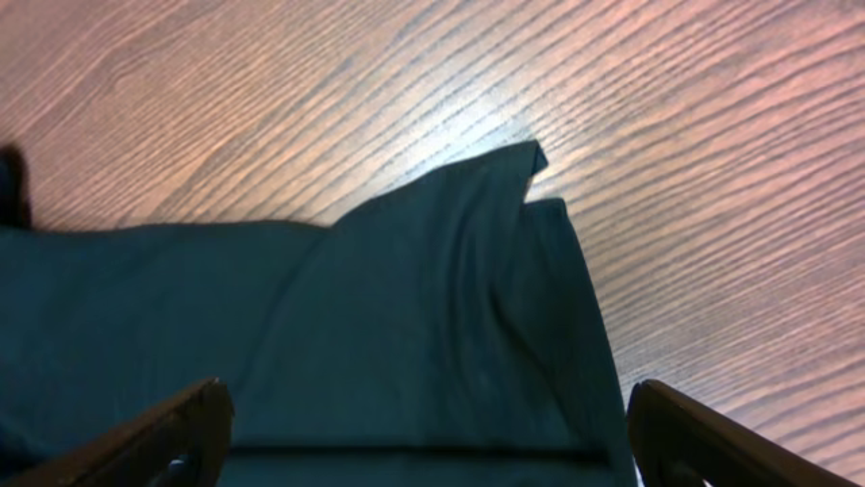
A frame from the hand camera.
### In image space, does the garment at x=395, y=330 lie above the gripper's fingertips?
Yes.

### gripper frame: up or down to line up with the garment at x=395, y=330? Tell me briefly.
It's down.

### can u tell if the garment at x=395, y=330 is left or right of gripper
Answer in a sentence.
The lateral correction needed for the garment at x=395, y=330 is to the left.

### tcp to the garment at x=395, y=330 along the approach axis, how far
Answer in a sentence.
The gripper's remaining advance to be level with the garment at x=395, y=330 is 15.6 centimetres.

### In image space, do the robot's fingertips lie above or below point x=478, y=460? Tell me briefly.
In the picture, the robot's fingertips are above point x=478, y=460.

